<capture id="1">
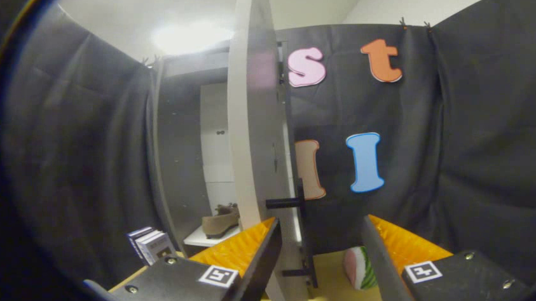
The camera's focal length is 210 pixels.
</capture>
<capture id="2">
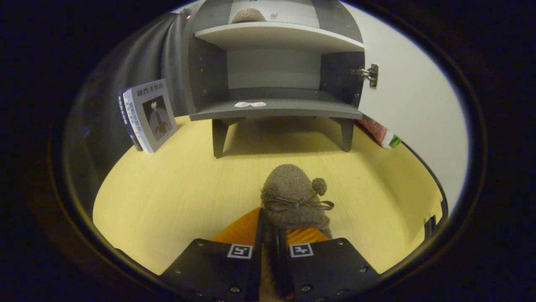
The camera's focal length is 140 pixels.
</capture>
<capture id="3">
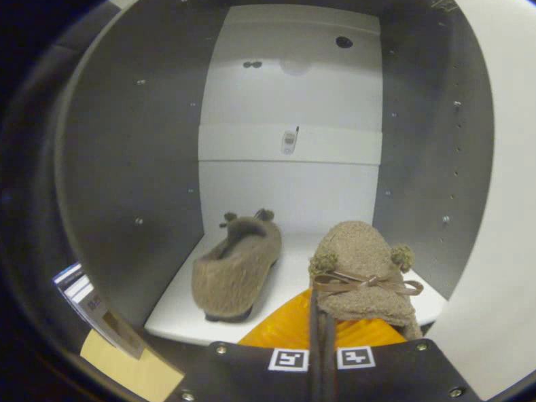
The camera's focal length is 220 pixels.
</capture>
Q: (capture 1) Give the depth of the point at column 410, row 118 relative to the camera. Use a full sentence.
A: Along the camera's viewing axis, the point at column 410, row 118 is 793 millimetres out.
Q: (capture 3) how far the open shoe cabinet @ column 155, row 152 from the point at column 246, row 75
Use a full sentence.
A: Going straight from the open shoe cabinet @ column 155, row 152 to the point at column 246, row 75 covers 257 millimetres.
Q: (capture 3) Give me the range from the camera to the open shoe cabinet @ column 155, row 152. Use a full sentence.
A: The distance from the camera to the open shoe cabinet @ column 155, row 152 is 243 millimetres.
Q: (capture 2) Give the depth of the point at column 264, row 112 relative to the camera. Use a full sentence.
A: From where the picture was taken, the point at column 264, row 112 is about 215 millimetres away.
